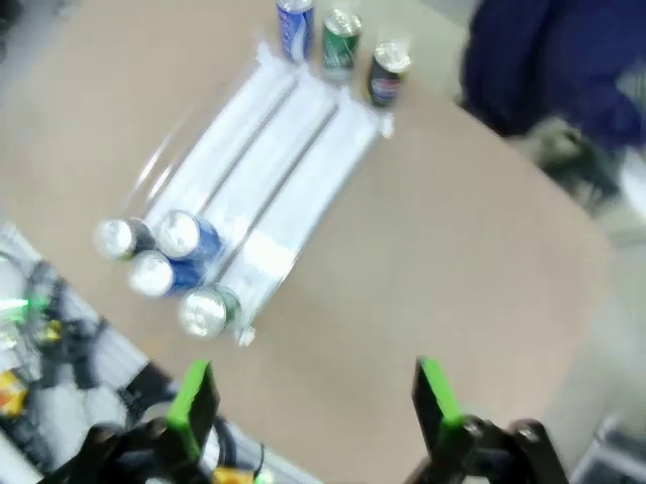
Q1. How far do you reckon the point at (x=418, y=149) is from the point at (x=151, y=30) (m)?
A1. 0.525 meters

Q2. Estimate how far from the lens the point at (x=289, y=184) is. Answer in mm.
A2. 522 millimeters

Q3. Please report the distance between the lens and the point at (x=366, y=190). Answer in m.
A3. 0.528 meters

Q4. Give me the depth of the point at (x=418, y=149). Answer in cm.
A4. 53.4 centimeters

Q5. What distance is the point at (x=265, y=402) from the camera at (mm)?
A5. 502 millimeters

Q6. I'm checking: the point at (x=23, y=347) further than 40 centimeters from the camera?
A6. yes

